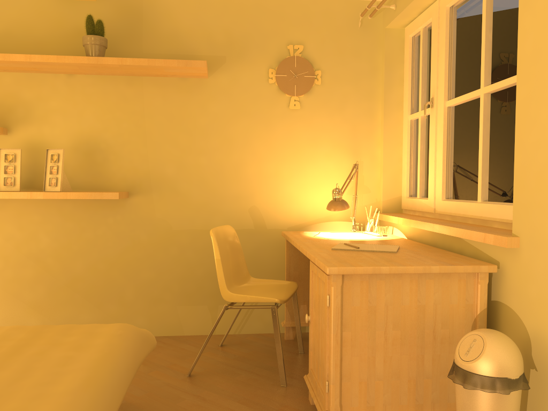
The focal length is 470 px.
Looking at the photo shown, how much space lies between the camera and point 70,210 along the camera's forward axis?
311cm

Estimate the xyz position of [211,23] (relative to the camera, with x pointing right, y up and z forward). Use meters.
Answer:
(-0.41, 1.21, 3.16)

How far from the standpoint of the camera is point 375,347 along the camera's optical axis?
185 cm

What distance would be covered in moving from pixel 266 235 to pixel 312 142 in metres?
0.71

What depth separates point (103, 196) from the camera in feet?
9.32

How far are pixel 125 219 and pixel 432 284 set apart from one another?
6.79ft

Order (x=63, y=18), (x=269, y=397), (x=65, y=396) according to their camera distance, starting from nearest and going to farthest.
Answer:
(x=65, y=396)
(x=269, y=397)
(x=63, y=18)

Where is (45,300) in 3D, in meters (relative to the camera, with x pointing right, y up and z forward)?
(-1.50, -0.62, 3.12)

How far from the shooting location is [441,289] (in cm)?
187

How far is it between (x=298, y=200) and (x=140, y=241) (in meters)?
1.10

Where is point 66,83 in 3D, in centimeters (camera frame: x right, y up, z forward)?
(-135, 79, 307)

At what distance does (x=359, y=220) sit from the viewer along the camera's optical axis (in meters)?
3.32

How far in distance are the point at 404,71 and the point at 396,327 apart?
198 cm

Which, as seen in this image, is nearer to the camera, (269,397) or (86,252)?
(269,397)

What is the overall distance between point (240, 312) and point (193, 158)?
41.7 inches

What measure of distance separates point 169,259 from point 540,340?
2250 millimetres

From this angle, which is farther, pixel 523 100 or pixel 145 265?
pixel 145 265

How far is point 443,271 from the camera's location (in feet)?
5.98

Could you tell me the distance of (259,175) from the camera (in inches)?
127

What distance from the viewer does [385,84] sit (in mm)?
3246

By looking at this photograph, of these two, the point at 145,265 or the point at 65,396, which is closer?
the point at 65,396

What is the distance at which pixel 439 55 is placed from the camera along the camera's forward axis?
2.69m

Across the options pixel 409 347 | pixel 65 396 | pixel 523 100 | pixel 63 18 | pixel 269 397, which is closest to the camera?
pixel 65 396
